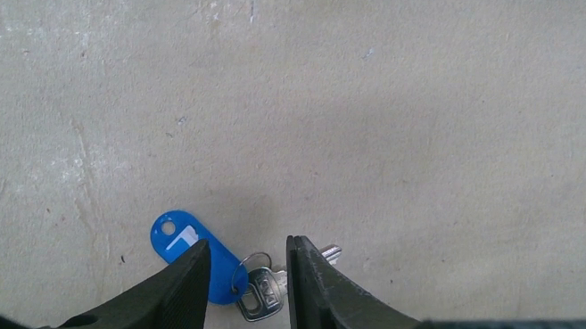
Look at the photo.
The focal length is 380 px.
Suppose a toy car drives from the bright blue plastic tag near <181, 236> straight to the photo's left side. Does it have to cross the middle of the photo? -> No
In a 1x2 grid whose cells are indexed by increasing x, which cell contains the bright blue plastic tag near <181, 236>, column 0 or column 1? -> Column 0
